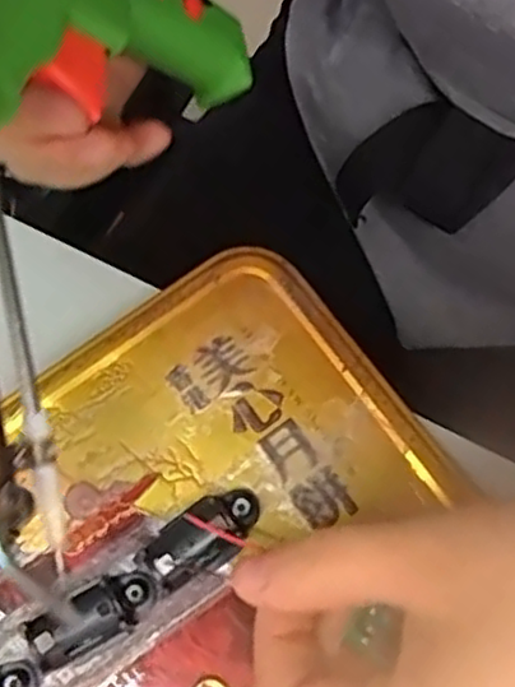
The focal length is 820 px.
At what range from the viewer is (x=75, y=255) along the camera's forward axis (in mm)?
271

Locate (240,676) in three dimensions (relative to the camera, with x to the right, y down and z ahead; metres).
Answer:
(-0.005, 0.090, 0.226)

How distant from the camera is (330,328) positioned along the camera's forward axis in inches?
10.00

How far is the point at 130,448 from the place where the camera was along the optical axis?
244 millimetres

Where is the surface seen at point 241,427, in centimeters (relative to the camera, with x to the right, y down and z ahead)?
(-0.5, 2.5, 24.4)

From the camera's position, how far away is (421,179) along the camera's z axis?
0.363 m

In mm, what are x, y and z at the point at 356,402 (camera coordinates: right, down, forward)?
(29, 17, 245)

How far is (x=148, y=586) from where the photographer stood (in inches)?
9.18

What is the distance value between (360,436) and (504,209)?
173 mm

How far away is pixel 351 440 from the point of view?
9.55 inches

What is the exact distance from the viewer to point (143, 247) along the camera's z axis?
0.435m

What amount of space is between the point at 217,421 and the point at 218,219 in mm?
220

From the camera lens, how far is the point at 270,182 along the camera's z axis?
17.60 inches

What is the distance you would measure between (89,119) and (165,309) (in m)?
0.065

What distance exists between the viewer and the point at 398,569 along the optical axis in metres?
0.184

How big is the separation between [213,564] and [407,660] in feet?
0.237
